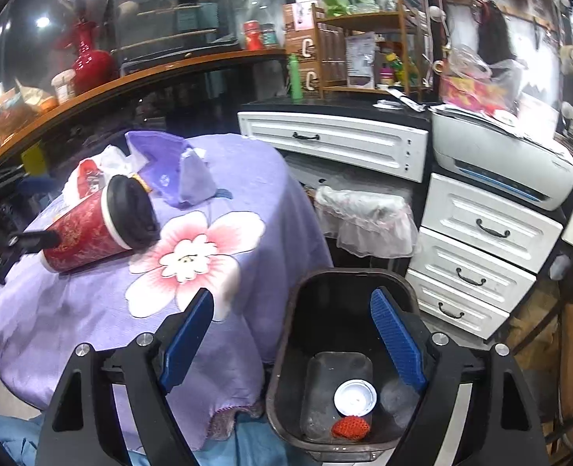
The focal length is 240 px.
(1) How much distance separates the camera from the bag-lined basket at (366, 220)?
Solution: 0.722 m
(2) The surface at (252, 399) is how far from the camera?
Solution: 0.237 m
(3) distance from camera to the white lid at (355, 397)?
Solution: 0.429 m
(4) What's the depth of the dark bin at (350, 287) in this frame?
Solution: 0.421 m
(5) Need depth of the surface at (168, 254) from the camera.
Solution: 0.235 m
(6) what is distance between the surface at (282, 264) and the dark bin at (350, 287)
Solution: 0.189 m
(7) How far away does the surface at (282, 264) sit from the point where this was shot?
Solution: 0.290 m
